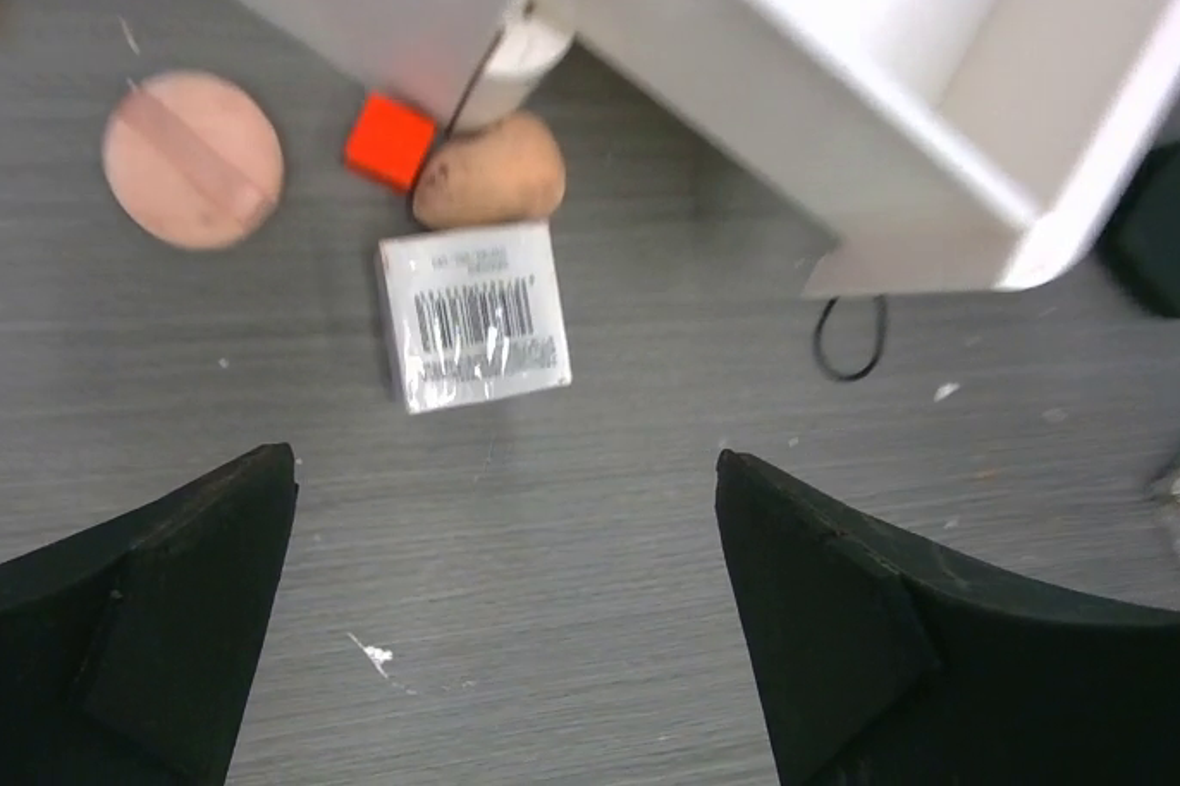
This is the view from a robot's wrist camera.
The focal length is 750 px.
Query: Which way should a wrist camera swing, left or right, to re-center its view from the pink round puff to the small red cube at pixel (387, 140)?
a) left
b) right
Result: b) right
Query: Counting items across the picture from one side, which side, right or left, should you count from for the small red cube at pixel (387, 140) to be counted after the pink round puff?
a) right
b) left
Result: b) left
